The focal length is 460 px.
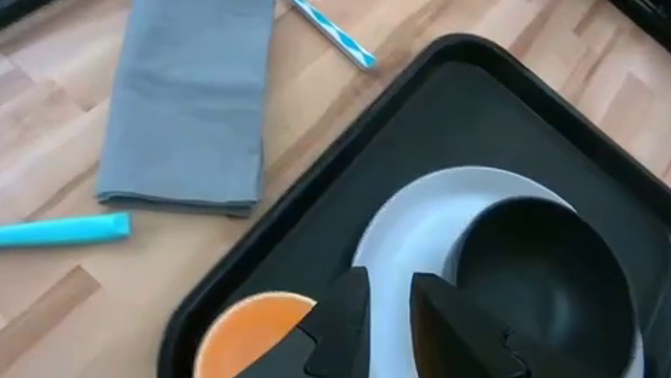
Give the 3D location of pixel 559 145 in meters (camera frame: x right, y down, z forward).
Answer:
(0.239, -0.046, 0.486)

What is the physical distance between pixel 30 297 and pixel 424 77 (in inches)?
15.08

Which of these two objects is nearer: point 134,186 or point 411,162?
point 134,186

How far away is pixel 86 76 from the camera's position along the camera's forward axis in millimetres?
383

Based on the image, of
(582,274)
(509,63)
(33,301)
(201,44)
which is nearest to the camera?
(33,301)

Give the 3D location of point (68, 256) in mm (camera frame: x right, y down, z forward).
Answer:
(-188, 48, 328)

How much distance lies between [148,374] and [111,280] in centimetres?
7.1

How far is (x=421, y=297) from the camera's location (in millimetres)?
91

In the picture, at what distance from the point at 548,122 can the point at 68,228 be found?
18.11 inches

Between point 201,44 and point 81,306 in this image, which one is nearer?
point 81,306

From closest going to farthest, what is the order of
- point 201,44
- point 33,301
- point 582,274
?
point 33,301 < point 582,274 < point 201,44

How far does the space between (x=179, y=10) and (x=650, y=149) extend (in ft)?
1.730

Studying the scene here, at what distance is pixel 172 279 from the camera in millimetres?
339

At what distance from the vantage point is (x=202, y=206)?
0.359 m

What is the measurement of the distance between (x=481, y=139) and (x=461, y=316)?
16.06 inches

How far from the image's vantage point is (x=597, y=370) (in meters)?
0.321

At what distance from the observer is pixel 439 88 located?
1.549 ft

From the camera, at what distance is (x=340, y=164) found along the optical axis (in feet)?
1.312

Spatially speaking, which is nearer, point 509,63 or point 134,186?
point 134,186

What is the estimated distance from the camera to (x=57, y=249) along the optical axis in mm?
328

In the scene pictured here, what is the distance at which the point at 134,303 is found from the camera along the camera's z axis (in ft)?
1.071

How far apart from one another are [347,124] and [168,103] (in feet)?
0.508

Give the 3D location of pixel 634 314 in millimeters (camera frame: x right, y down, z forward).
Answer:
(225, 94, 333)
